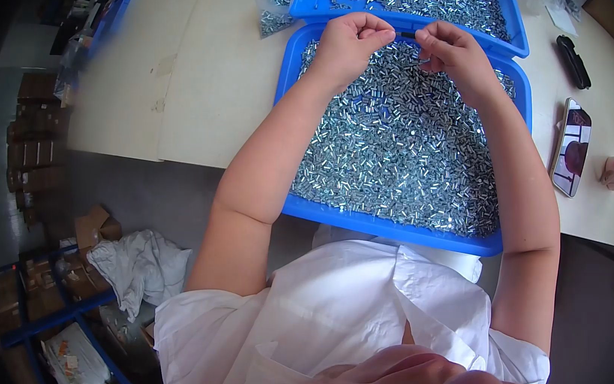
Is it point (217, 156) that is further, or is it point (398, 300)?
point (217, 156)

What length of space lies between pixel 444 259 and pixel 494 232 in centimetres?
12.5

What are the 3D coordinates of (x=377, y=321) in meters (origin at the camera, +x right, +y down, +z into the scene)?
(0.062, 0.115, 0.177)

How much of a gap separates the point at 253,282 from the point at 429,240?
232mm

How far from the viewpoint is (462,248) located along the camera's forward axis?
26.4 centimetres

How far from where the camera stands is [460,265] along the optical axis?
0.365 metres

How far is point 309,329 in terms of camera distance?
176mm

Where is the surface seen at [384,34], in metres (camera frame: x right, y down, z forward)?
(0.086, -0.181, 0.209)

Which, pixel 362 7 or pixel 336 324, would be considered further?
pixel 362 7

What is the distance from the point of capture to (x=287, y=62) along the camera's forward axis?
0.311m

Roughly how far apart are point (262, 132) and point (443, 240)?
27.8 cm

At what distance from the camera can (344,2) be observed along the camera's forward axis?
29.7 cm

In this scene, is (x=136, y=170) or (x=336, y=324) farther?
(x=136, y=170)

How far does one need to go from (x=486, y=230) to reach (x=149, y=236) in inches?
79.57

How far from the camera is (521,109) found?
0.210 m

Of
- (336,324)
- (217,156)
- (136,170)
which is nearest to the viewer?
(336,324)

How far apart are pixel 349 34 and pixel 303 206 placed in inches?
9.55

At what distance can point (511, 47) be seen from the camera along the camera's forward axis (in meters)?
0.194

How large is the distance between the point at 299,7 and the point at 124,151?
62.0 centimetres

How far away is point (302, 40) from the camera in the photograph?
0.302 metres

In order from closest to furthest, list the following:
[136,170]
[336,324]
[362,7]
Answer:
[336,324], [362,7], [136,170]

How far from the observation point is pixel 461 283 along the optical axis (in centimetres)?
21.8

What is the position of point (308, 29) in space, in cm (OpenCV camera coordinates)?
(0.0, -25.5, 29.8)
